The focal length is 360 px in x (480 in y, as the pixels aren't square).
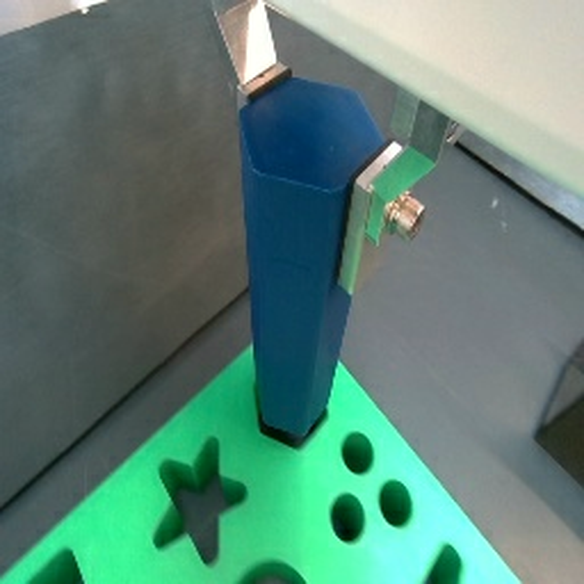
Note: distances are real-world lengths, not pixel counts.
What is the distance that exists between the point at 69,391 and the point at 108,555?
0.101 metres

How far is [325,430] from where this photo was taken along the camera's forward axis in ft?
0.783

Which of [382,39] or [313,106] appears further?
[313,106]

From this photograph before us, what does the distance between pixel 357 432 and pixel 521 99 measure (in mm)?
201

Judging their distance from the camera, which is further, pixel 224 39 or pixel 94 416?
pixel 94 416

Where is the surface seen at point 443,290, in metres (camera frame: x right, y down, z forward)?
(0.164, -0.003, 0.369)

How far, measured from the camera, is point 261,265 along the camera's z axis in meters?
0.131

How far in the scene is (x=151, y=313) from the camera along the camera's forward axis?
286mm

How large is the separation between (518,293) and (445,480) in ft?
0.625

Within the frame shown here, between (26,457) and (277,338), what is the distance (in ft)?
0.700

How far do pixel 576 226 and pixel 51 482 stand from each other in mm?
570

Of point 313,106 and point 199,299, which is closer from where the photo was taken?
point 313,106

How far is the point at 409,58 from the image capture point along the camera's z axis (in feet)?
0.238

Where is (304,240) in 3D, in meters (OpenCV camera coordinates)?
(0.006, -0.013, 0.117)

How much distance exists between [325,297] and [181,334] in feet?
0.685

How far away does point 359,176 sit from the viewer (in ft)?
0.353

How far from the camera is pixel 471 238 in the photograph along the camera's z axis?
40.9cm

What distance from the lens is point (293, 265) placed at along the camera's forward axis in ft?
0.411

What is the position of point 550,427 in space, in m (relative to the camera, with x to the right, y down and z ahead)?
(0.211, 0.079, 0.281)

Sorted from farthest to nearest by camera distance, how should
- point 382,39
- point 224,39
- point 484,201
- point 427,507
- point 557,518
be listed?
point 484,201
point 557,518
point 427,507
point 224,39
point 382,39

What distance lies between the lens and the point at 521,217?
17.04 inches

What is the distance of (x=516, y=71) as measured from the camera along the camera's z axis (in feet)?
0.204

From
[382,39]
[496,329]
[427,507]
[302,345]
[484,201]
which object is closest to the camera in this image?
[382,39]
